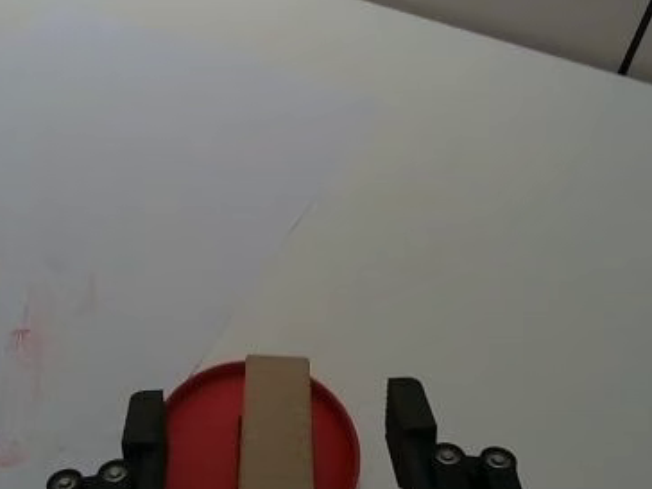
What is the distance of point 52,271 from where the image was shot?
27.2cm

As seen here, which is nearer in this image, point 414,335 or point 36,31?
point 414,335

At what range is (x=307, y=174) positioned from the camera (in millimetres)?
342

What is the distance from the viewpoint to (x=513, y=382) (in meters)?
0.272

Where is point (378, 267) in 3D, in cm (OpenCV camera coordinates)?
(2.2, 1.0, 30.4)

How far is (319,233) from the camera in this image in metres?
0.314

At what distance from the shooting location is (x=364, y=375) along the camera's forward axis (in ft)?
0.864

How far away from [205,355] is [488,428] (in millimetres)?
103

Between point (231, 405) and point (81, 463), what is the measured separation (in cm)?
5.2

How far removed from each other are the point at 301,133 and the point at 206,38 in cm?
10.4

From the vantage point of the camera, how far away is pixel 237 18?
439 mm

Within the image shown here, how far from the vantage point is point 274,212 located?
31.9 cm

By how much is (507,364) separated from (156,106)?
8.46 inches

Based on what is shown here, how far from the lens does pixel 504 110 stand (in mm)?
405

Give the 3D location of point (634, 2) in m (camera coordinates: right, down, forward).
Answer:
(0.180, -0.142, 0.427)

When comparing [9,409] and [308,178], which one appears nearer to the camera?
[9,409]

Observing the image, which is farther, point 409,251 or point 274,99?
point 274,99
